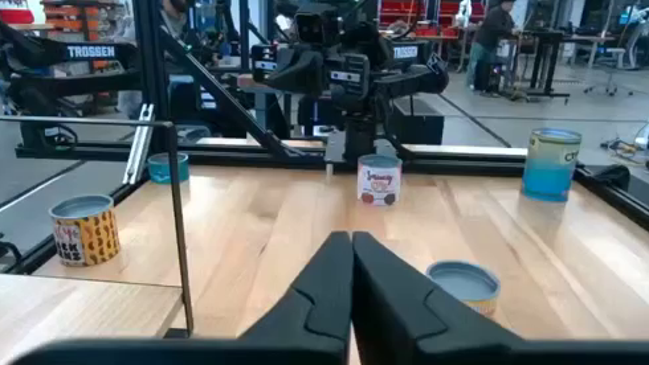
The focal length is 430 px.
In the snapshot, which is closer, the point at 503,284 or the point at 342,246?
the point at 342,246

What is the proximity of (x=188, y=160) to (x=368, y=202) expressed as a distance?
13.82 inches

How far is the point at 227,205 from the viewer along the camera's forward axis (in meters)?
0.603

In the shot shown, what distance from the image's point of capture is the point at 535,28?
4.116m

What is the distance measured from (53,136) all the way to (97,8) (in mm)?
3117

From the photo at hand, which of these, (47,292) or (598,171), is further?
(598,171)

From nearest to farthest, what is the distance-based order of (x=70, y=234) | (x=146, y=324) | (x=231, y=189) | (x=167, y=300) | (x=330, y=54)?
1. (x=146, y=324)
2. (x=167, y=300)
3. (x=70, y=234)
4. (x=330, y=54)
5. (x=231, y=189)

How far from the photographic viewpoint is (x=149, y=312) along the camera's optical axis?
30.8 centimetres

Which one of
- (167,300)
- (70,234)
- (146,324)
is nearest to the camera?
(146,324)

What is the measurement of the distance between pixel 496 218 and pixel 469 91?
412.8 centimetres

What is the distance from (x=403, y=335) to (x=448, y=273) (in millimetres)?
357

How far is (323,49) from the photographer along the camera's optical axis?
1.932ft

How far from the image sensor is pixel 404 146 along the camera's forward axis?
0.836m

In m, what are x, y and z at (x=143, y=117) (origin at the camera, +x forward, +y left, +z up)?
(0.738, 0.319, 0.115)

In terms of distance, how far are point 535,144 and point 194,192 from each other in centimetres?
51.9

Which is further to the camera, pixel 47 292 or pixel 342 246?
pixel 47 292

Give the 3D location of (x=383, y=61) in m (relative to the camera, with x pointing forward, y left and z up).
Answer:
(0.699, -0.095, 0.198)

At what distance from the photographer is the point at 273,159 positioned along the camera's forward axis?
76.8 cm

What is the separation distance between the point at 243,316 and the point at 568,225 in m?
0.445

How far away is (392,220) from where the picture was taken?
576mm

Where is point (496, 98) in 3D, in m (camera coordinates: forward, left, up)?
(4.219, -1.673, 0.824)

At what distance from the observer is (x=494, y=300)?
0.369 meters

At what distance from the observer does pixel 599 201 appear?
2.138ft
